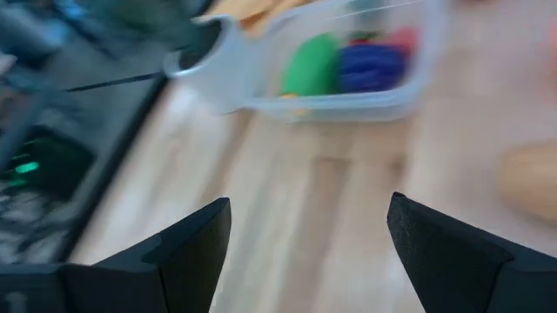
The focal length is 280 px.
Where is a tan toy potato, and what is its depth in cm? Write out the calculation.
Pixel: (528, 162)
Edge pixels: (527, 144), (527, 211)
Size in pixels = 211 − 144 = 67 px
True size ≈ 3.7 cm
Distance from the camera = focal length × true size ÷ size in pixels = 280 × 3.7 ÷ 67 = 15.5 cm
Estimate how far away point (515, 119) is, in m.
0.191
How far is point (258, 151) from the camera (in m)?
0.300
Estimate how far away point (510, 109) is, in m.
0.196
